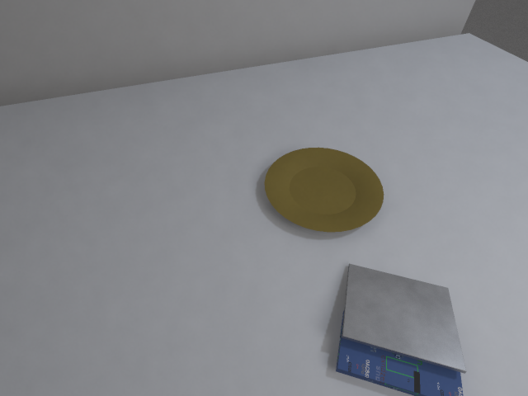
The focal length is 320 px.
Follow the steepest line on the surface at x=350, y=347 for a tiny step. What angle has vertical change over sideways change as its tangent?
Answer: 0°
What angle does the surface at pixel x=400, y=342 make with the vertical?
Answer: 80°
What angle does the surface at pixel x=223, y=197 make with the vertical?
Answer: 90°
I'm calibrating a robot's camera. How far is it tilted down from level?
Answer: 48°
